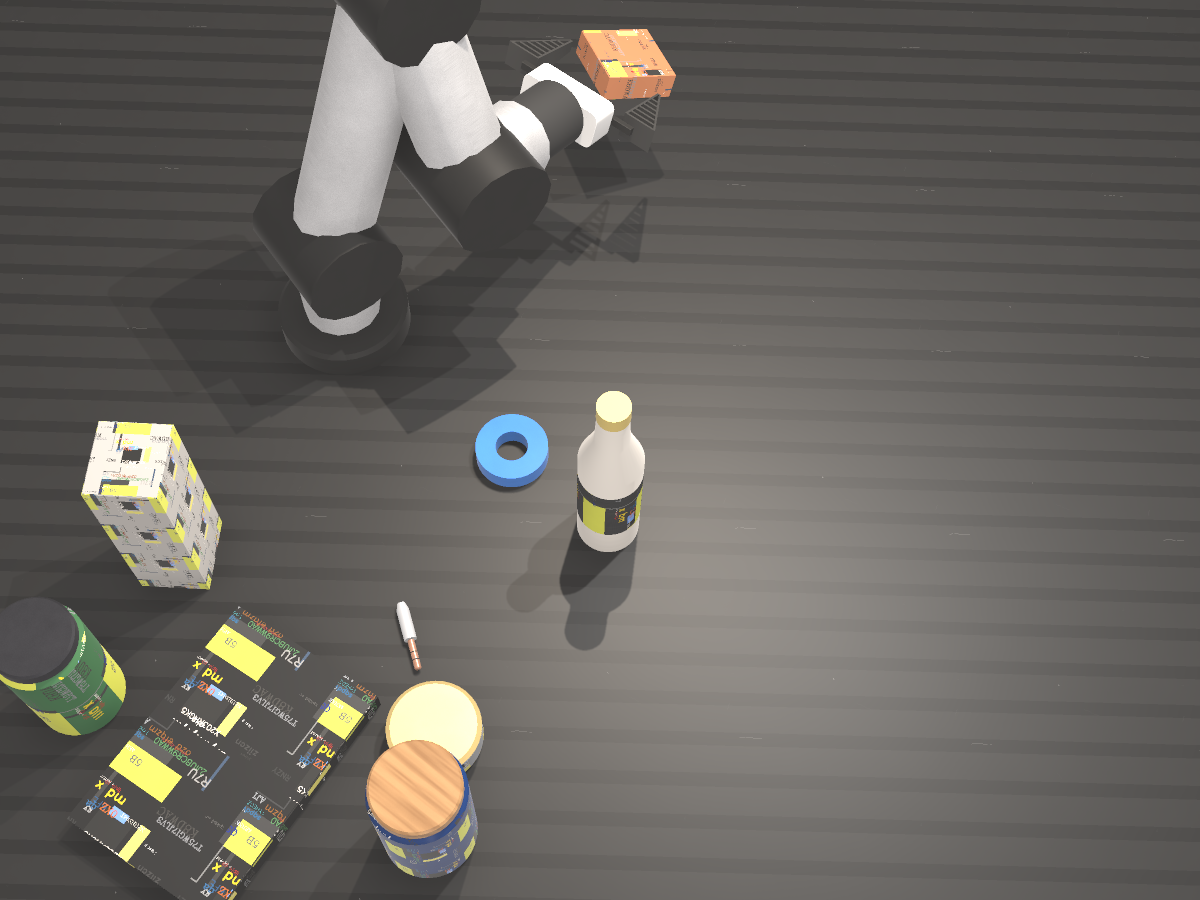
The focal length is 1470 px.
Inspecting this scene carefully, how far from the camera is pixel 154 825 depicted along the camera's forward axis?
1.255m

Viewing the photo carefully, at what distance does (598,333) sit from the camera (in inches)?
59.95

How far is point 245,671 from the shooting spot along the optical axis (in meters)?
1.321

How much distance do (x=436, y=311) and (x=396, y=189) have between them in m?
0.166

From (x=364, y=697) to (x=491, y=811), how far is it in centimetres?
15.2

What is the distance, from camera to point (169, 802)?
1265mm

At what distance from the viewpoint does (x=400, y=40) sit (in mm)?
1165

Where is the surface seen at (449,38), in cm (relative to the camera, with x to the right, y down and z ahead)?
(-12.3, -33.7, 119.9)

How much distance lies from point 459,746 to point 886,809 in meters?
0.381

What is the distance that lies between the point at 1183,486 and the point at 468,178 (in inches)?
30.12

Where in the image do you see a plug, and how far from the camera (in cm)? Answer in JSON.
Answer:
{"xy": [408, 632], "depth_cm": 135.4}

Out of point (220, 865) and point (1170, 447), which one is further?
point (1170, 447)

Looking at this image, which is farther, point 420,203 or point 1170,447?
point 420,203

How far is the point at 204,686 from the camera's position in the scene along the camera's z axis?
4.310 feet

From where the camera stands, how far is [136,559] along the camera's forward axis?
1326 mm

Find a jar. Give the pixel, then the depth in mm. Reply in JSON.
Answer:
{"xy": [422, 808], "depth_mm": 1140}

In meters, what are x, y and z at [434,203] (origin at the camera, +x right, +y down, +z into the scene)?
(-0.147, -0.218, 1.299)

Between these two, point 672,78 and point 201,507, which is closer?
point 201,507

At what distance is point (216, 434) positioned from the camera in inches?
57.47
